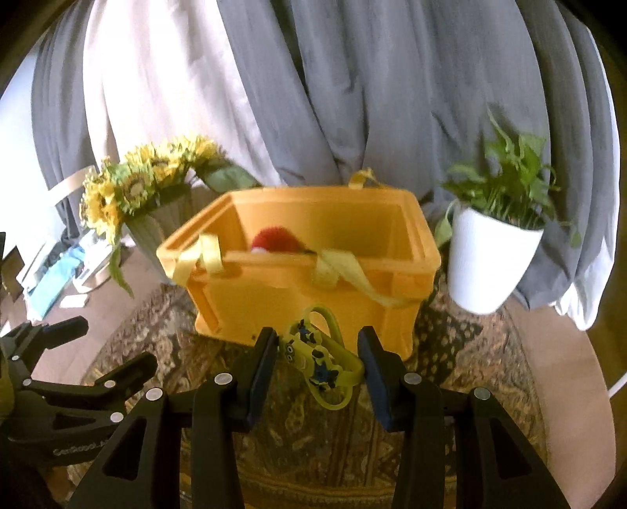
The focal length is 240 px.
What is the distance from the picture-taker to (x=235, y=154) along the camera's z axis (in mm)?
412

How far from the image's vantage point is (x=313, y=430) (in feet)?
0.67

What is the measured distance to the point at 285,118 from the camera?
13.48 inches

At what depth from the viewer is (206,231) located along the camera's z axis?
0.30m

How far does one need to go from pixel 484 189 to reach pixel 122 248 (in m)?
0.90

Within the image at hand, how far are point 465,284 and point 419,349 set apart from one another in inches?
4.64

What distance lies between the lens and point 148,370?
11.6cm

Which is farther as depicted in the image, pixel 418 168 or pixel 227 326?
pixel 418 168

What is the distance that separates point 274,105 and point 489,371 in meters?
0.50

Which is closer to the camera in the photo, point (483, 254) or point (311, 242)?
point (483, 254)

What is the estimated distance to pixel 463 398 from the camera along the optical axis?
0.07 metres

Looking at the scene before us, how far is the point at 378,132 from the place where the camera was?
1.020ft

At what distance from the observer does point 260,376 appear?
83 mm

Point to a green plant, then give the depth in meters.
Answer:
(516,179), 0.187 meters

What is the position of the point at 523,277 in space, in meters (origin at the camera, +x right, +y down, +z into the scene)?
(0.353, 0.014, 0.301)

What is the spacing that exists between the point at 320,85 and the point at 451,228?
0.960 feet

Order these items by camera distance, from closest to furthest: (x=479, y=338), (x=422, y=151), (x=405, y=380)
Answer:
(x=405, y=380), (x=479, y=338), (x=422, y=151)

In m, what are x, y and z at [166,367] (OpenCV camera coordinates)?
(-0.208, 0.135, 0.268)
